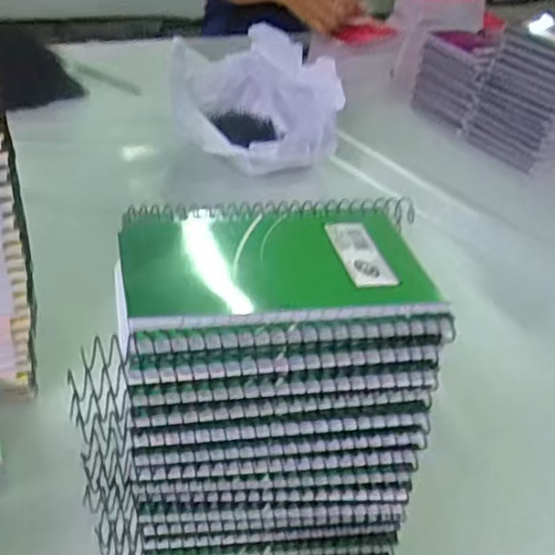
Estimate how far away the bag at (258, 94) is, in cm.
87.8
